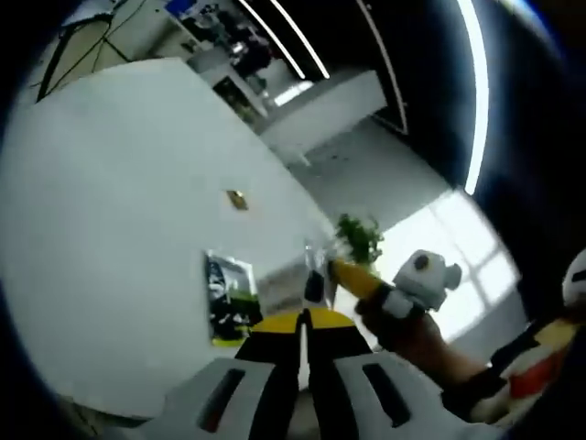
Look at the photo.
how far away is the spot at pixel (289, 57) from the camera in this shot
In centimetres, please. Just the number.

348.4

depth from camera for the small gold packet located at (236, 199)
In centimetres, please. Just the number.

48.6

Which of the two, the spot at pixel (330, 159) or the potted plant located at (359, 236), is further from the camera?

spot at pixel (330, 159)

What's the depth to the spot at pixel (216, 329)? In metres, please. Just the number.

0.223

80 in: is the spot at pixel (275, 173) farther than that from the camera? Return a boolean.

False

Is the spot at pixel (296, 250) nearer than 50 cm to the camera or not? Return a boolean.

False

